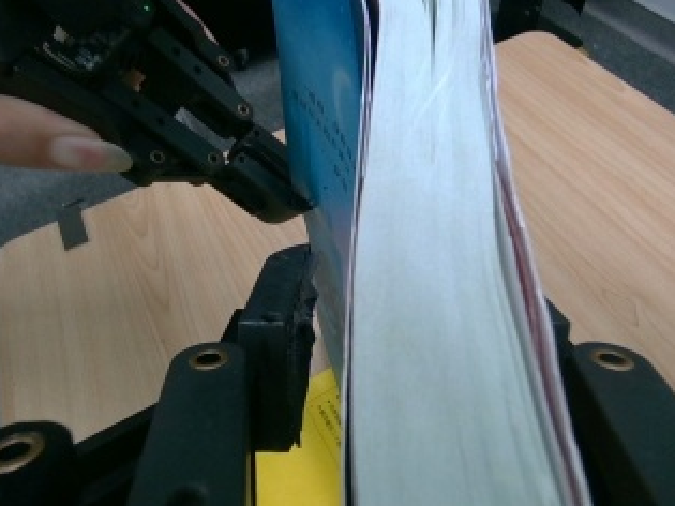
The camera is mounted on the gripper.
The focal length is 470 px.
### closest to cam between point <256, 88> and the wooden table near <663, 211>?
the wooden table near <663, 211>

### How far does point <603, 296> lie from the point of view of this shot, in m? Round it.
0.32 m

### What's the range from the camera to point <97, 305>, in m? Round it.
0.36 m

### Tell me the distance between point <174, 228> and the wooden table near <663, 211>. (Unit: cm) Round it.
40 cm

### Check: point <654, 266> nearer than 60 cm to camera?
yes

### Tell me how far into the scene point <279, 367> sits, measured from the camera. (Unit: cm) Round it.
8 cm

